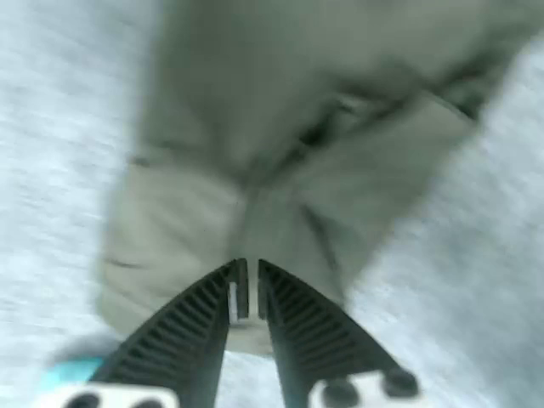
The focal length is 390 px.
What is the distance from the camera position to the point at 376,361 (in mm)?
83

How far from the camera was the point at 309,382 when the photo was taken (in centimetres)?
7.9

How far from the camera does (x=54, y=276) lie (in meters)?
0.182

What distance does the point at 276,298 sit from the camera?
111 mm

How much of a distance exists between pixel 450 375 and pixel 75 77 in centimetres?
21.7

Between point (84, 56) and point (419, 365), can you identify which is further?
point (419, 365)

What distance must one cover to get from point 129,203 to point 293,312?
95 millimetres

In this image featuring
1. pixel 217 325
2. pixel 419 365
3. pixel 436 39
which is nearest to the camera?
pixel 217 325

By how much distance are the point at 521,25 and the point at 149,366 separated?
0.548ft

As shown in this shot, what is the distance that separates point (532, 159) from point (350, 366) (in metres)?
0.143

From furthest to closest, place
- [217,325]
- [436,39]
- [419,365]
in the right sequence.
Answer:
[419,365]
[436,39]
[217,325]

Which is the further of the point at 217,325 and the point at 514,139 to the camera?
the point at 514,139

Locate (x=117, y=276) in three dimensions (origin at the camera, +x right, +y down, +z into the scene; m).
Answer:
(-0.070, 0.037, 0.185)

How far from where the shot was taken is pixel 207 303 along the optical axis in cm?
10.8

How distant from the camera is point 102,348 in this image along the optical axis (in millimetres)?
208

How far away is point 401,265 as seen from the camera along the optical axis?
18.8 cm

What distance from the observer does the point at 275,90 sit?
0.480 feet

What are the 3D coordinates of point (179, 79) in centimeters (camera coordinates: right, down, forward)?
(-3.2, -4.4, 14.4)

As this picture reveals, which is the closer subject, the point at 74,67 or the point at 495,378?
the point at 74,67

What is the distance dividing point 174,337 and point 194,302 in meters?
0.016

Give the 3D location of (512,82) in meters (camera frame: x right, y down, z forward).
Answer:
(0.098, -0.046, 0.153)

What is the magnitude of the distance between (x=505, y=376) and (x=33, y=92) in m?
0.247

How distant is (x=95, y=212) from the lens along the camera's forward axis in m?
0.167
